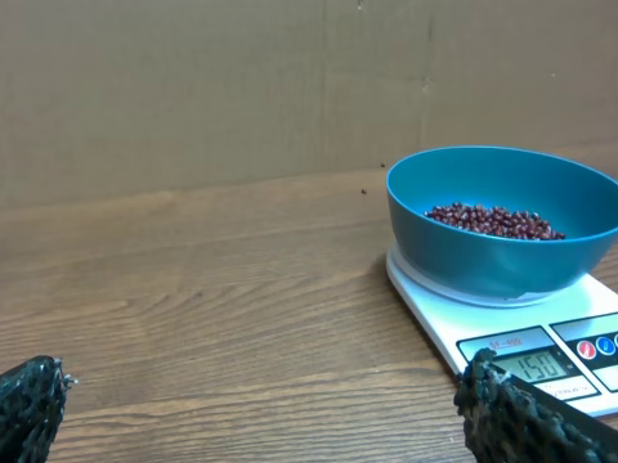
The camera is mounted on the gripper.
Input: How far is the blue bowl at (x=511, y=251) from where the picture was taken? Answer in a sentence.
Output: The camera sees the blue bowl at (x=511, y=251) at a depth of 258 millimetres.
Input: Work out how far left or right the blue bowl at (x=511, y=251) is from the claw. Answer in a sentence.
Output: Relative to the jaws, the side-to-side position of the blue bowl at (x=511, y=251) is 151 millimetres right.
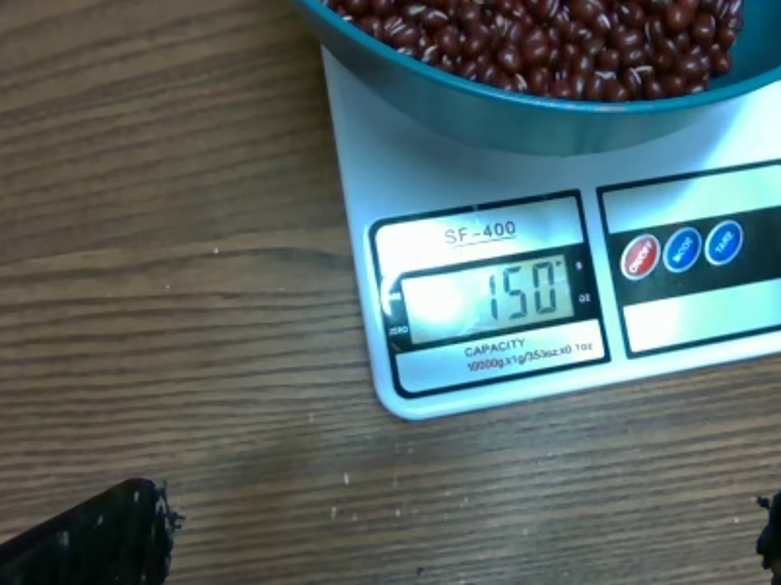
Input: How far is the scale at (x=710, y=323) from where the picture was taken? Answer in a sentence.
Output: The camera sees the scale at (x=710, y=323) at a depth of 204 millimetres.
Input: Work out how far left or right the scale at (x=710, y=323) is from the claw. Answer in a sentence.
Output: Relative to the jaws, the side-to-side position of the scale at (x=710, y=323) is 75 millimetres right.
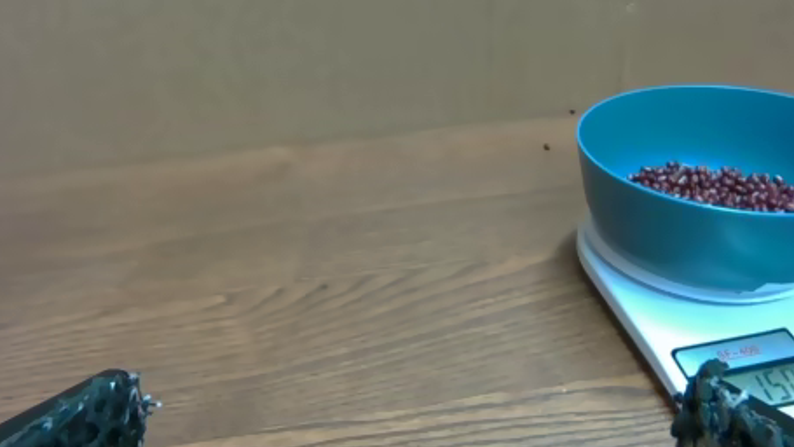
Input: How far is the bowl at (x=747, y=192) from where the picture was taken? Answer in a sentence.
Output: The camera sees the bowl at a depth of 366 millimetres.
Input: Work out how far left or right the bowl is from the claw. Answer in a sentence.
Output: Relative to the jaws, the side-to-side position of the bowl is 213 millimetres right.
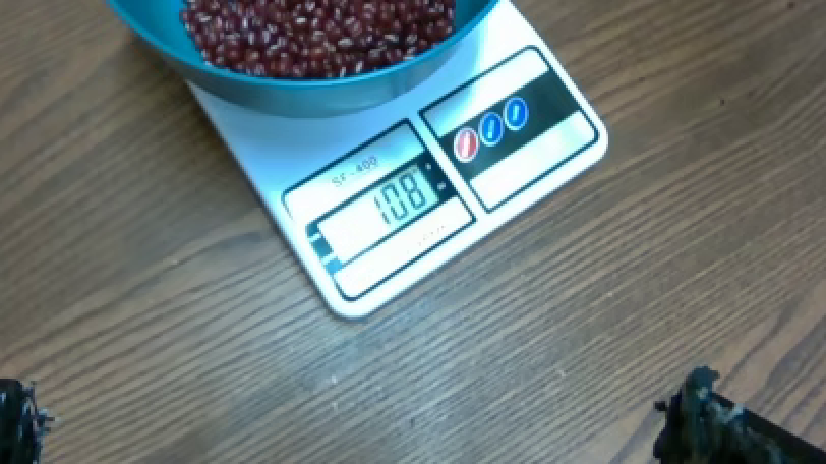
Input: How far is the scale at (x=407, y=204) from where the picture was taken? Answer in a sentence.
Output: The camera sees the scale at (x=407, y=204) at a depth of 291 millimetres.
Input: Work out how far left or right the scale at (x=407, y=204) is from the claw. Answer in a sentence.
Output: Relative to the jaws, the side-to-side position of the scale at (x=407, y=204) is 21 millimetres right.
